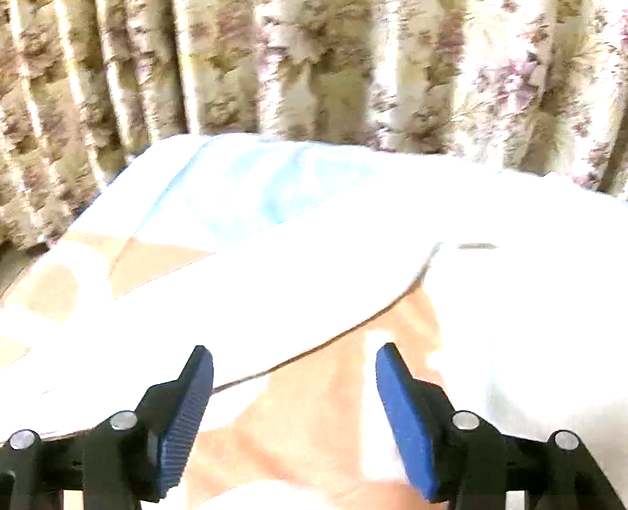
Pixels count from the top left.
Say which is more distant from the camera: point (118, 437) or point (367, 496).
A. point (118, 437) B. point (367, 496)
B

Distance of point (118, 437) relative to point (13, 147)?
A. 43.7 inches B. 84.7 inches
A

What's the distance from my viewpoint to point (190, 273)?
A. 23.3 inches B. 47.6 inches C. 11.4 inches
C

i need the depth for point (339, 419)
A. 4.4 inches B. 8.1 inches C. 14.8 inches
B

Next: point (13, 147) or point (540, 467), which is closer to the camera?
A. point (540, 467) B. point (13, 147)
A

